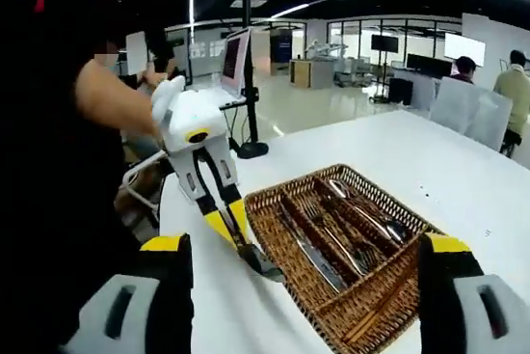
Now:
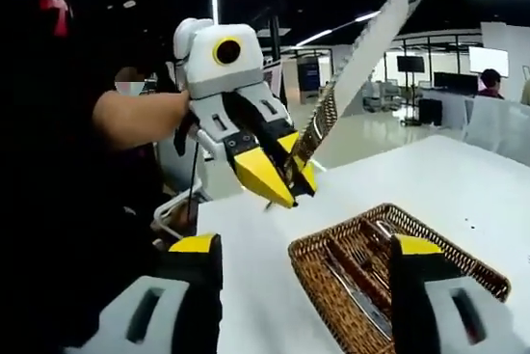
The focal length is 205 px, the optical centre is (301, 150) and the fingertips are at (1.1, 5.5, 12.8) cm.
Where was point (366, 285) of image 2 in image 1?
[317, 238]
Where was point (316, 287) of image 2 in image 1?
[269, 239]
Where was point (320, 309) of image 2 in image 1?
[271, 258]
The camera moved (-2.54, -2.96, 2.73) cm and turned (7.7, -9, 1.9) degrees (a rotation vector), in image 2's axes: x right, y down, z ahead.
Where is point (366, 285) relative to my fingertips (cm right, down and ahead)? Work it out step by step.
Same point in image 1: (317, 238)
Lens distortion: too large to triangulate
Estimated depth: about 26.5 cm
Right of the camera: about 10.5 cm
Down from the camera: about 21.6 cm
Offset = (right, down, depth) - fingertips = (10.5, 21.6, 26.5) - (1.1, 5.5, 12.8) = (9.4, 16.1, 13.7) cm
Between the fingers? no
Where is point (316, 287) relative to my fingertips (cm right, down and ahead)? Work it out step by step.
Same point in image 1: (269, 239)
Lens distortion: too large to triangulate
Estimated depth: about 29.7 cm
Right of the camera: about 2.6 cm
Down from the camera: about 23.9 cm
Offset = (right, down, depth) - fingertips = (2.6, 23.9, 29.7) - (1.1, 5.5, 12.8) = (1.5, 18.4, 16.9) cm
Between the fingers? no
